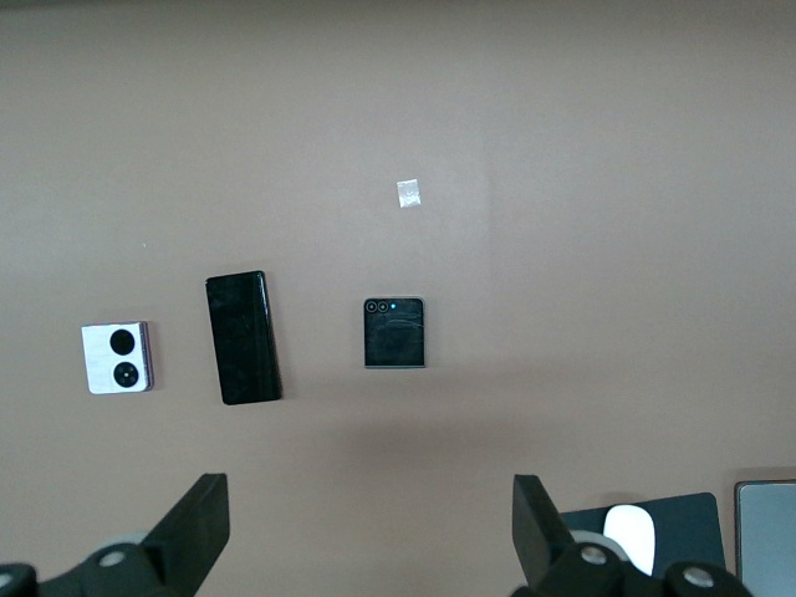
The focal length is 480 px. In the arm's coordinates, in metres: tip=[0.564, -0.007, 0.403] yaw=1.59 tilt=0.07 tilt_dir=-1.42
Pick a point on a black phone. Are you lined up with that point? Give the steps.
Black phone: pixel (394, 331)
Spot straight below the gripper: (417, 323)
Offset right in the picture ≈ -0.026 m
Offset up in the picture ≈ -0.008 m
Picture right, in the arm's axes = (cos(yaw), sin(yaw)) = (cos(1.59), sin(1.59)) = (-0.019, 1.000)
Picture up, in the arm's axes = (-sin(yaw), cos(yaw)) = (-1.000, -0.019)
Move = offset right · picture right + offset up · picture up = -0.026 · (-0.019, 1.000) + (-0.008) · (-1.000, -0.019) = (0.008, -0.026) m
New position = tip + move = (0.564, -0.007) + (0.008, -0.026) = (0.572, -0.033) m
Length of the move = √(0.008² + (-0.026)²) = 0.027 m
Lined up (within 0.02 m)? 0.027 ≥ 0.02, so no
